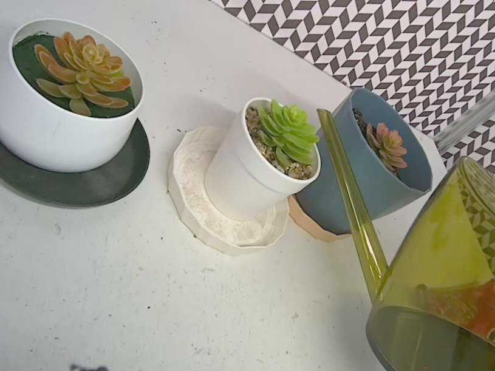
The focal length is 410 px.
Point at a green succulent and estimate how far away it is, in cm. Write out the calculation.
Location: (286, 130)
Opposite edges: (262, 136), (314, 128)
Size in pixels = sqrt((314 - 262)**2 + (136 - 128)**2) = 53 px
True size ~ 5.3 cm
Depth = focal length * true size / size in pixels = 410 * 5.3 / 53 = 41.0 cm
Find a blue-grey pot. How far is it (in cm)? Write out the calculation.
Location: (388, 191)
Opposite edges: (359, 88), (405, 205)
Size in pixels = sqrt((405 - 359)**2 + (205 - 88)**2) = 126 px
True size ~ 14.4 cm
Depth = focal length * true size / size in pixels = 410 * 14.4 / 126 = 46.9 cm
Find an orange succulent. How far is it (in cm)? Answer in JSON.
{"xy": [92, 74], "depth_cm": 29.8}
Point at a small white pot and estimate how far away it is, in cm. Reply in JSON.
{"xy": [60, 141], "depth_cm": 29.2}
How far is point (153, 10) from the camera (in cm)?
53.9
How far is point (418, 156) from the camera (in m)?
0.514
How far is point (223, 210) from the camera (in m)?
0.409
